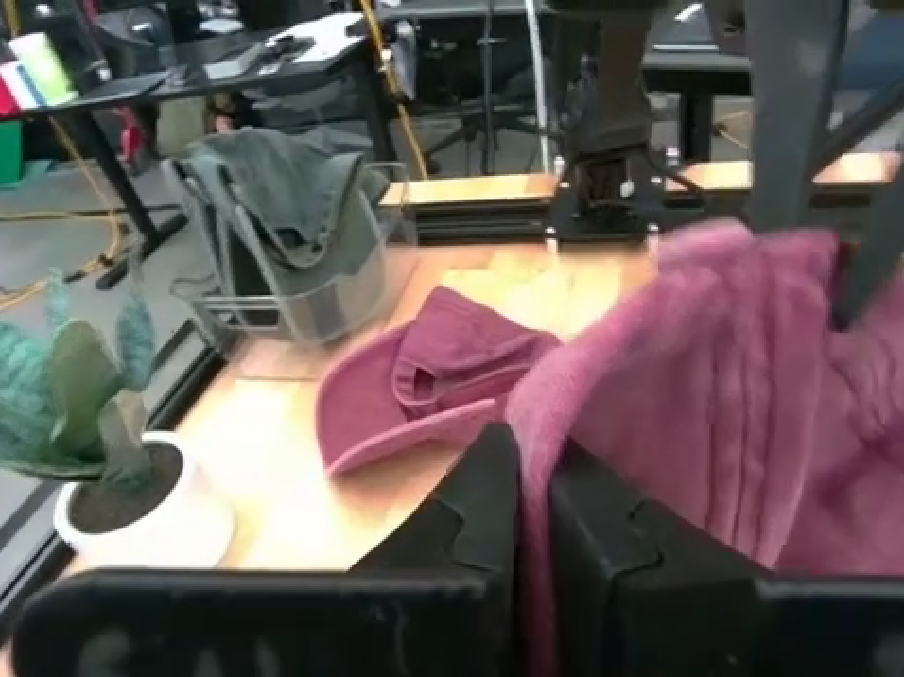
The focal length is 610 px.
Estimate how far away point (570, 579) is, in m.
0.069
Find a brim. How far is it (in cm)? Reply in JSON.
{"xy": [356, 394], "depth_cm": 52.9}
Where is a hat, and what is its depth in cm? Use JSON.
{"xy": [415, 390], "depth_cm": 51.9}
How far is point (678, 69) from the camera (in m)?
0.877
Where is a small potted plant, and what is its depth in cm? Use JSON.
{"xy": [57, 424], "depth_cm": 33.3}
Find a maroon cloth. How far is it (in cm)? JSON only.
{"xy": [848, 447], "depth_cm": 14.2}
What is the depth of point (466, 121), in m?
2.965
